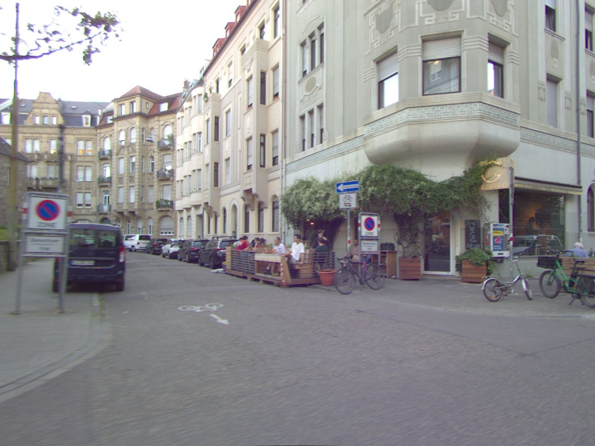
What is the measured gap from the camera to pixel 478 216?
11681mm

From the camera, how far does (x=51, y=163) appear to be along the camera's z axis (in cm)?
5117

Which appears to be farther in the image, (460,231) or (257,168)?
(257,168)

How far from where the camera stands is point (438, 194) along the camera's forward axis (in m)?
11.0

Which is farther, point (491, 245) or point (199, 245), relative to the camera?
point (199, 245)

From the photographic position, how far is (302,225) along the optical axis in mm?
18613

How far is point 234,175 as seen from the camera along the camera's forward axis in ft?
87.0

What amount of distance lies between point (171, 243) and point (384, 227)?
63.6 feet

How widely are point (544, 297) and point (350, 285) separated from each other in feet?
14.6

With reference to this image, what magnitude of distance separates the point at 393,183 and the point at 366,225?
5.49ft

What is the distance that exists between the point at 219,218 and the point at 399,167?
20.5 metres

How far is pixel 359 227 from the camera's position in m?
10.4

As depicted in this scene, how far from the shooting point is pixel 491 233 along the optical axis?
11.5 meters

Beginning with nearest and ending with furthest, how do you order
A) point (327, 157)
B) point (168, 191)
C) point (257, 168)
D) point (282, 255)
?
point (282, 255) < point (327, 157) < point (257, 168) < point (168, 191)

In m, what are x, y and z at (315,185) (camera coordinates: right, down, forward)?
(0.73, -1.48, 15.01)

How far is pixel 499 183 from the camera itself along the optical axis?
35.0ft

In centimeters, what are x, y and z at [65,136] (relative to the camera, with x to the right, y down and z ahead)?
(-3274, -1167, 5170)

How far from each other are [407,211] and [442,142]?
231 centimetres

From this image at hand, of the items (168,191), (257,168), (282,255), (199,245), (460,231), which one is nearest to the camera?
(282,255)

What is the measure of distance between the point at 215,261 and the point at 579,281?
46.4 feet

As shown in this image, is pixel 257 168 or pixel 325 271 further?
pixel 257 168

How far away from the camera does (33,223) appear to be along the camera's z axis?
264 inches

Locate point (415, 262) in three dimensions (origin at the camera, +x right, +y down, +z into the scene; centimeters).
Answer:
(371, 120, 1151)
